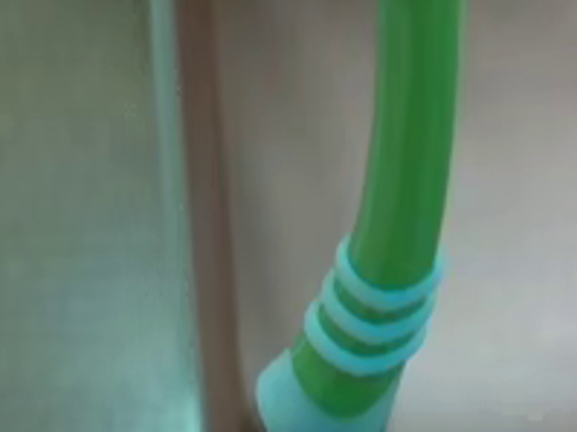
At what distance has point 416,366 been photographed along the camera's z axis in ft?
0.679

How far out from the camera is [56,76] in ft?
0.647

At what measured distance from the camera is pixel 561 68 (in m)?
0.199

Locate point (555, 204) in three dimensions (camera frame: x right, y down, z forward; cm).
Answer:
(5.8, -0.3, 20.3)

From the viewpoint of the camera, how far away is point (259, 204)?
20.1 centimetres

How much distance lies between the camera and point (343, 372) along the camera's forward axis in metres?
0.085

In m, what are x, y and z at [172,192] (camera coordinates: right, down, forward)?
(-0.024, -0.005, 0.200)

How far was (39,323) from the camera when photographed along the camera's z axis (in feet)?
0.672

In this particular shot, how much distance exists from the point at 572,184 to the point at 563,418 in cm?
5.2

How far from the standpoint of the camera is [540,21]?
19.7 centimetres

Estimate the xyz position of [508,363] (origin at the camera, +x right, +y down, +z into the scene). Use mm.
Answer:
(48, 32, 208)

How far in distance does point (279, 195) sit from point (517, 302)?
0.187ft

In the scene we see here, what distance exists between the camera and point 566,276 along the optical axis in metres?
0.205

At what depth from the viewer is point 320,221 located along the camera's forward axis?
201mm

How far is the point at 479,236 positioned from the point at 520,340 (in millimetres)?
25
